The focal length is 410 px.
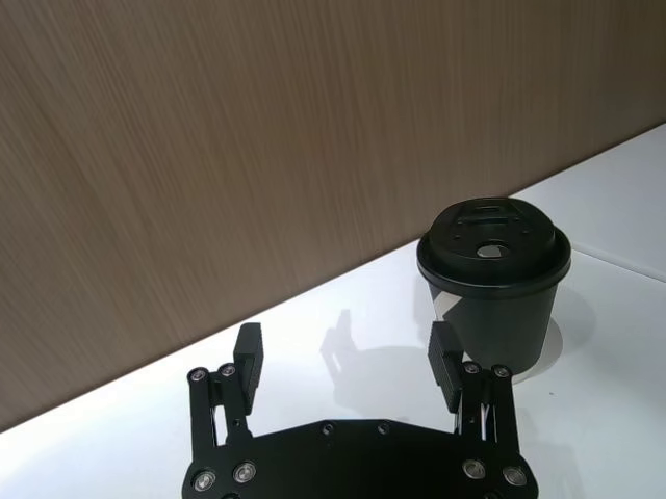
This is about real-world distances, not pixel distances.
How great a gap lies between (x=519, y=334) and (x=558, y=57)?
0.378m

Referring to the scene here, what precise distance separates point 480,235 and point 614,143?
47.7cm

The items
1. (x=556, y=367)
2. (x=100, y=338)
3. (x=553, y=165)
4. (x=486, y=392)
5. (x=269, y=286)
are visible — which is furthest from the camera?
(x=553, y=165)

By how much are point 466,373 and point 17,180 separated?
313 millimetres

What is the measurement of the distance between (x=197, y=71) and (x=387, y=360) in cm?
26.4

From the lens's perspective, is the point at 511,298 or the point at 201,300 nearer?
the point at 511,298

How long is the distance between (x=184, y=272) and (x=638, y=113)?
64.0 centimetres

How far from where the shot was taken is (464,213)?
0.876 ft

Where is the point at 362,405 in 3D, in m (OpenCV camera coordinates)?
(0.022, 0.108, 0.286)

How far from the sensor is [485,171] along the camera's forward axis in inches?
18.92

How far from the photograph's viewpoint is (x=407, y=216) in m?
0.454

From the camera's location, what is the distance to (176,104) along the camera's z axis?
0.308m

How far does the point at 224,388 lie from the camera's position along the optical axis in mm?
152

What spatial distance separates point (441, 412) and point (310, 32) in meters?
0.306

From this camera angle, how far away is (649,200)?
439 mm

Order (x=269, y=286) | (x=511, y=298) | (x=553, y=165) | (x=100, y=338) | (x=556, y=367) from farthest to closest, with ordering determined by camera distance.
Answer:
(x=553, y=165) → (x=269, y=286) → (x=100, y=338) → (x=556, y=367) → (x=511, y=298)

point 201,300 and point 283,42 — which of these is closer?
point 283,42

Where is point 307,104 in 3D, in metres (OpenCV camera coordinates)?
(-0.021, -0.128, 0.354)

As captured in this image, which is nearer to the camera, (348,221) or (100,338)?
(100,338)

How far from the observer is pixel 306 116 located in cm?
35.8

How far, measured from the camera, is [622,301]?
31.9 centimetres

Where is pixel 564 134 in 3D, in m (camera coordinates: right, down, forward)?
(0.298, -0.150, 0.519)

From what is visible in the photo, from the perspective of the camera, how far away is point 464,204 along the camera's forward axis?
274 millimetres
